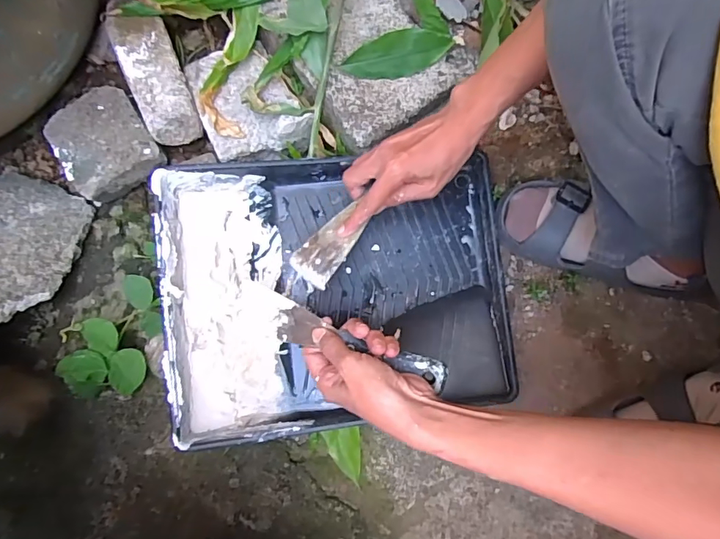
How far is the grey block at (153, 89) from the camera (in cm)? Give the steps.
Edge pixels: (131, 17), (182, 145)
Real span ≈ 16.6 cm
Span in the image = sqrt((182 - 131)^2 + (145 - 17)^2) = 138 px
Focal length ≈ 470 px
Depth = focal length * real span / span in the image = 470 * 16.6 / 138 = 56.5 cm
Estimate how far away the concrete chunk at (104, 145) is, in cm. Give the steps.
Edge pixels: (73, 100), (130, 190)
Real span ≈ 13.2 cm
Span in the image = sqrt((130 - 73)^2 + (190 - 100)^2) = 107 px
Depth = focal length * real span / span in the image = 470 * 13.2 / 107 = 58.0 cm
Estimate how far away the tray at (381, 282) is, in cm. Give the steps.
Edge pixels: (161, 310), (501, 265)
Real span ≈ 36.6 cm
Span in the image = sqrt((501 - 161)^2 + (310 - 265)^2) = 343 px
Depth = focal length * real span / span in the image = 470 * 36.6 / 343 = 50.2 cm
